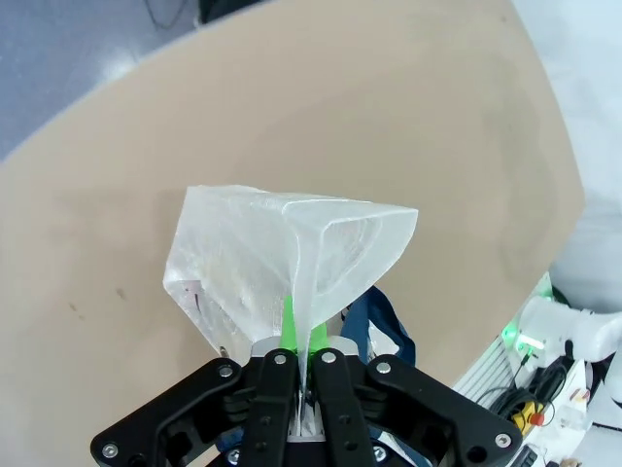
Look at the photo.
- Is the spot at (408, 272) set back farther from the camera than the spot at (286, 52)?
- yes
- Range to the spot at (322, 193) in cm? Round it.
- 39 centimeters
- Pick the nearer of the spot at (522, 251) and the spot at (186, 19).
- the spot at (522, 251)
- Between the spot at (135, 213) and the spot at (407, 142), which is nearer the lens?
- the spot at (135, 213)
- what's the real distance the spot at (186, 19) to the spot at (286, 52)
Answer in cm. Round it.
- 106 centimeters
